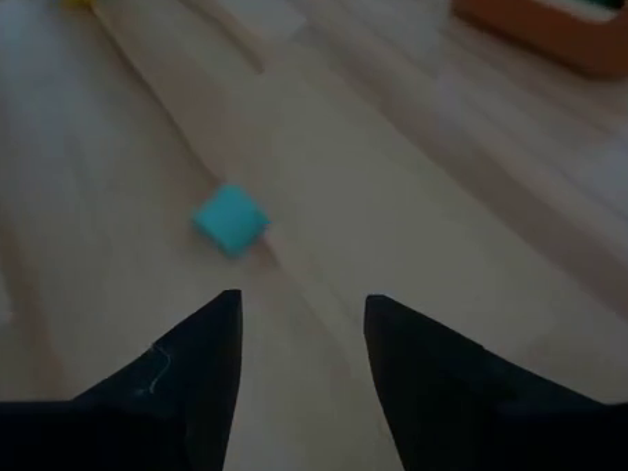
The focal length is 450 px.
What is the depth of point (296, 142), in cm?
28.9
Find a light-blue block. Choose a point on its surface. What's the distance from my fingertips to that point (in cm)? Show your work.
Where the fingertips would meet: pixel (311, 309), depth ≈ 10.9 cm
Light-blue block: pixel (229, 220), depth ≈ 24.6 cm
Ahead = object depth - fingertip depth = 24.6 - 10.9 = 13.7 cm
Right of the fingertips ≈ -3.1 cm
Down from the fingertips ≈ -2.6 cm
Distance = sqrt(ahead^2 + right^2 + down^2) = sqrt(13.7^2 + (-3.1)^2 + (-2.6)^2) = 14.3 cm
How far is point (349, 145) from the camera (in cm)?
28.2
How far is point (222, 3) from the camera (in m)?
0.384
